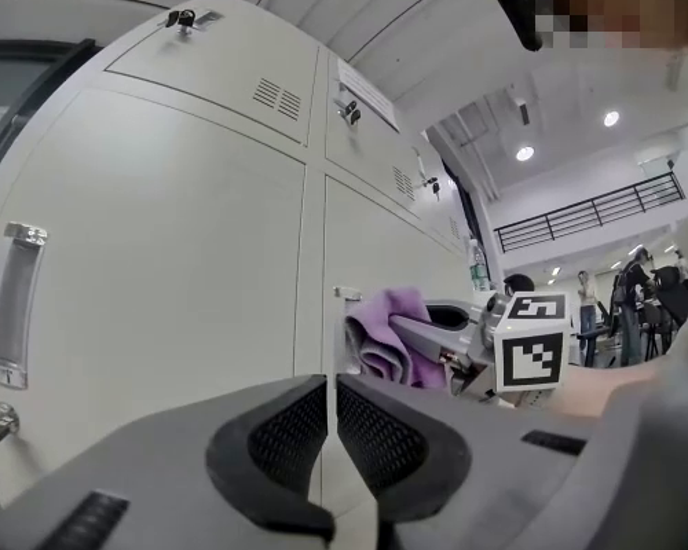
The distance from the camera to point (432, 92) is 116.8 cm.
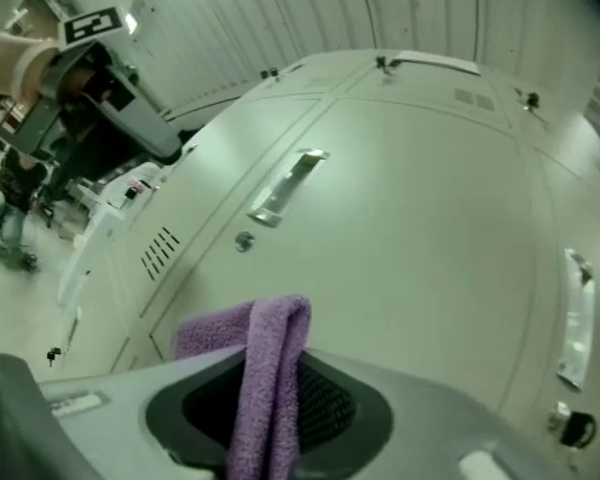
The distance from the camera to point (329, 288) is 12.4 cm.
